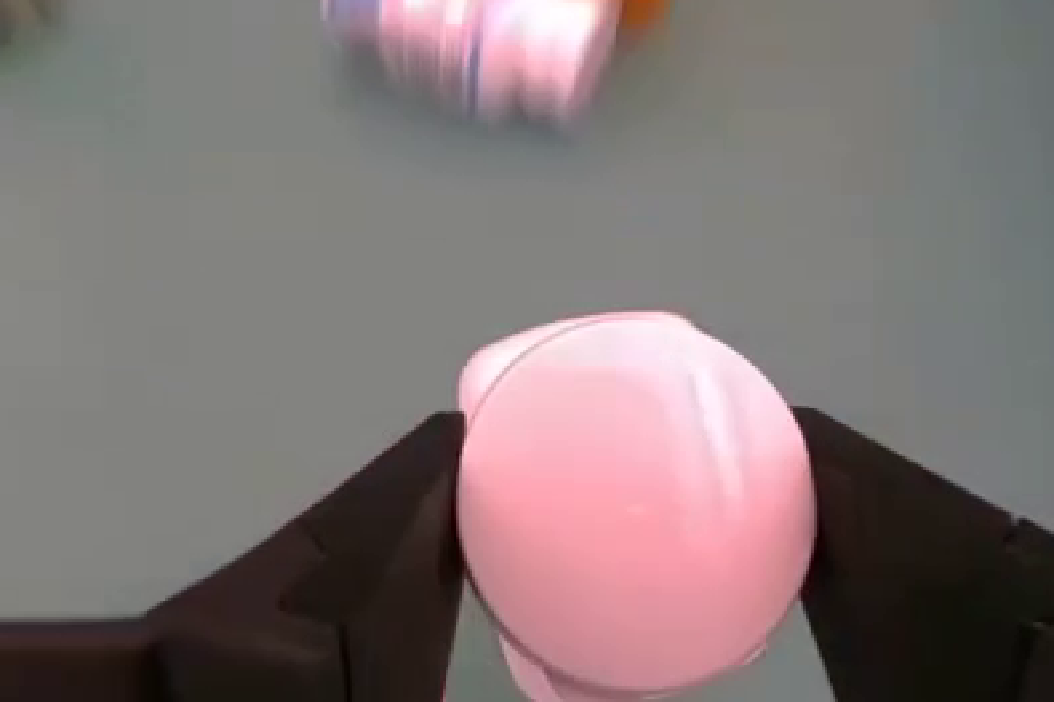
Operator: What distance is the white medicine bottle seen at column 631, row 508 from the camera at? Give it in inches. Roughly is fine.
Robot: 3 in.
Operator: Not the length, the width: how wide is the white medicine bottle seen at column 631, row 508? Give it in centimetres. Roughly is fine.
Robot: 4 cm.
